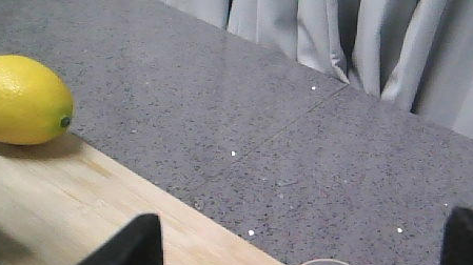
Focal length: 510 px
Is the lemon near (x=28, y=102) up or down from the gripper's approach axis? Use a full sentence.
In the end effector's frame, pointing straight at the lemon near (x=28, y=102) requires the gripper to move down.

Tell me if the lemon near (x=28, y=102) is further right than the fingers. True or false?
false

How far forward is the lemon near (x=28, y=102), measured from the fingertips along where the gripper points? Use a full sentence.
The gripper's remaining advance to be level with the lemon near (x=28, y=102) is 25.0 centimeters.

